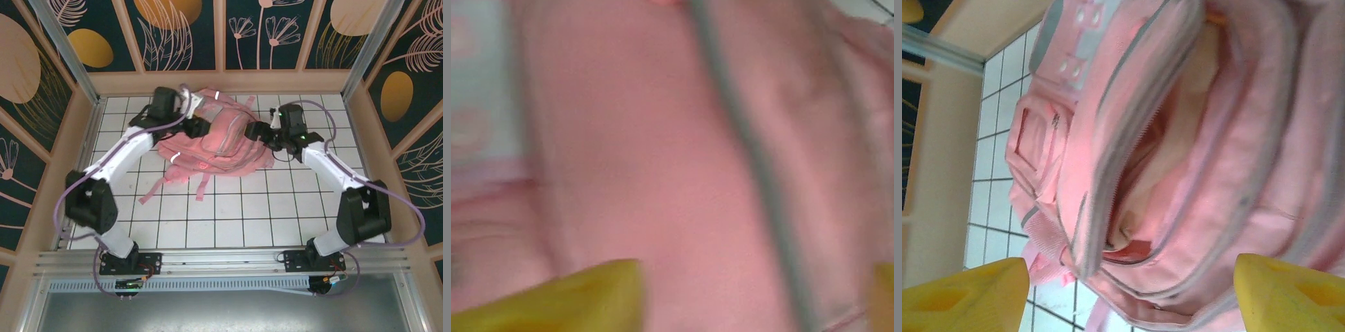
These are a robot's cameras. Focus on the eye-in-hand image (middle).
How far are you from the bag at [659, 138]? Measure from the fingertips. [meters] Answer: 0.161
